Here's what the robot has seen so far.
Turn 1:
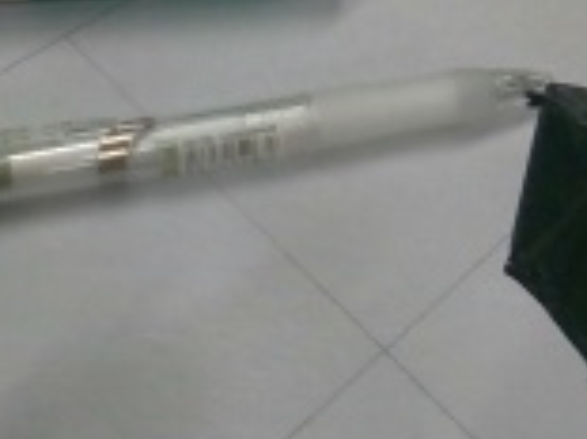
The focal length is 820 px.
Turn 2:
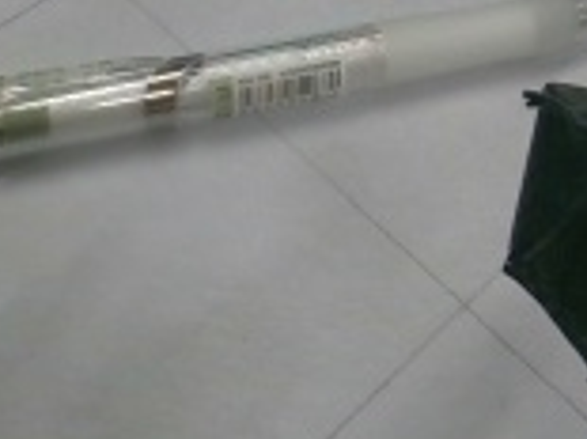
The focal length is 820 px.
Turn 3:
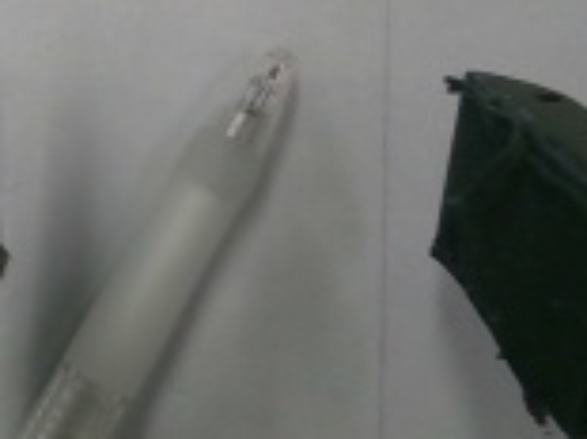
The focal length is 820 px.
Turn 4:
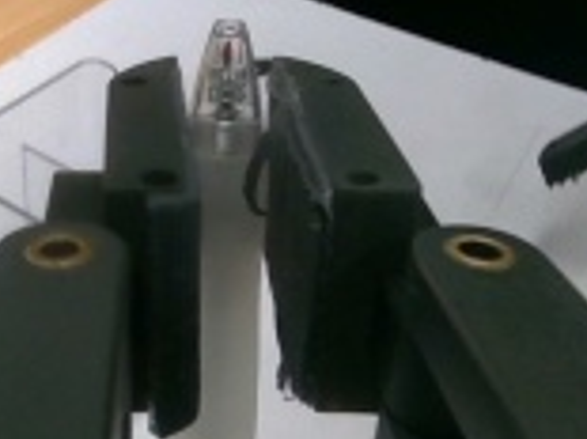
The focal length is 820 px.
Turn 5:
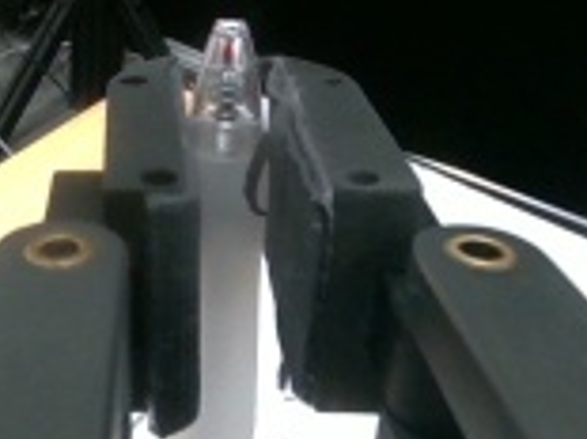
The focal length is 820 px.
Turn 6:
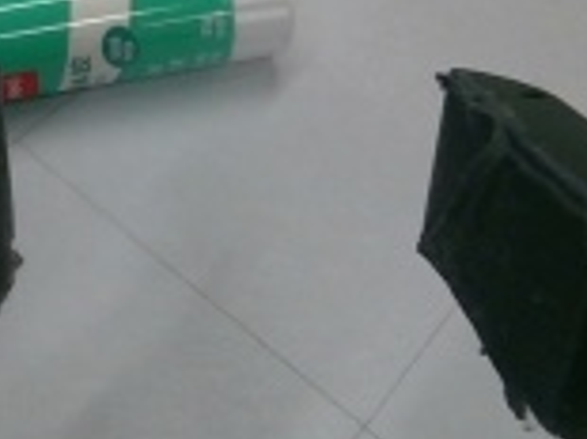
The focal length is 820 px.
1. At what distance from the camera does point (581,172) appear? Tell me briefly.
Point (581,172) lies at roughly 8.8 cm from the camera.
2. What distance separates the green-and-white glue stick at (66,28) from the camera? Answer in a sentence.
Looking through the camera, the green-and-white glue stick at (66,28) is about 16.3 cm away.
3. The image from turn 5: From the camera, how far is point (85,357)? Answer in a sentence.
Judging by eye, point (85,357) is 6.4 cm from the camera.
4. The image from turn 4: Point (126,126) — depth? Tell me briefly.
The z-distance from the camera to point (126,126) is 9.5 cm.
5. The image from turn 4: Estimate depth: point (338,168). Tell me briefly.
The scene depth at point (338,168) is 8.8 cm.
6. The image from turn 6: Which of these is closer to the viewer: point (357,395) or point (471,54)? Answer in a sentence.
The nearer to the camera, of point (357,395) and point (471,54), is point (357,395).
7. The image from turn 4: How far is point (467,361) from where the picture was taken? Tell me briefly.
The photo places point (467,361) at a depth of 7.0 cm.
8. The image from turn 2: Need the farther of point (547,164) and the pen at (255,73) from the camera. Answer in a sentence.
Of point (547,164) and the pen at (255,73), the one sitting further away is the pen at (255,73).
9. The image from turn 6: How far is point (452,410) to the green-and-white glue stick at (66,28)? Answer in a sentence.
The segment joining point (452,410) and the green-and-white glue stick at (66,28) has a length of 10.6 cm.
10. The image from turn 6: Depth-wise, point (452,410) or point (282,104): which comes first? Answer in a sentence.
Of point (452,410) and point (282,104), the lower depth value goes to point (452,410).
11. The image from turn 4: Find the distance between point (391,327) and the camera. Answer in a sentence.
The estimated depth of point (391,327) from the camera is 8.7 cm.
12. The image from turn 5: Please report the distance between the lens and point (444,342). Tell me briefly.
Point (444,342) has a depth from the camera of 7.4 cm.
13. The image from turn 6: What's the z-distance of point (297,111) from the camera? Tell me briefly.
The photo places point (297,111) at a depth of 19.0 cm.
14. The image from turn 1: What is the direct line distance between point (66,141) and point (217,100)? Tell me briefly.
The estimated distance from point (217,100) to point (66,141) is 3.5 cm.
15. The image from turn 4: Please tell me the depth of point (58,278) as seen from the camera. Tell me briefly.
From the lens, point (58,278) is about 7.2 cm away.
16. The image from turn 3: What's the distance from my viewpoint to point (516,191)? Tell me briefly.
In camera coordinates, point (516,191) has a depth of 9.4 cm.
